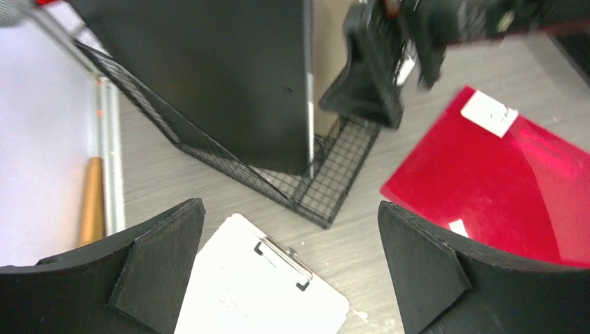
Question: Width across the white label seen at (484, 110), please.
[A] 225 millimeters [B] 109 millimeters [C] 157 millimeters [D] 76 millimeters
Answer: D

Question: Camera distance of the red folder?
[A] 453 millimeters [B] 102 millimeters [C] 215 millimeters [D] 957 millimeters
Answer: A

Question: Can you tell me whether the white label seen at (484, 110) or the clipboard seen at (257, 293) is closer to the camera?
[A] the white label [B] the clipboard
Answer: B

